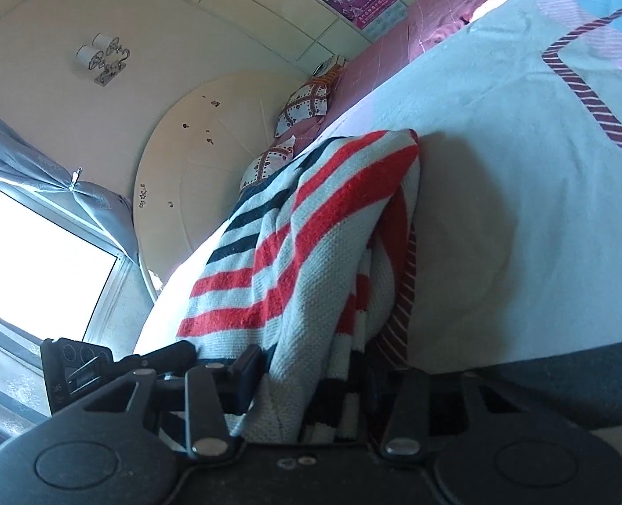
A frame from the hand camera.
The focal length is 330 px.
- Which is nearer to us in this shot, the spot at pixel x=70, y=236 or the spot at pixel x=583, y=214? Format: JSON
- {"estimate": "spot at pixel x=583, y=214"}
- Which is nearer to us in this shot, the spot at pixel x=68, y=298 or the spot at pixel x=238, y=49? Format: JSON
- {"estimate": "spot at pixel x=68, y=298"}
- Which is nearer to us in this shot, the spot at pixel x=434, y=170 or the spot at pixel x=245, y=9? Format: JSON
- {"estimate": "spot at pixel x=434, y=170"}
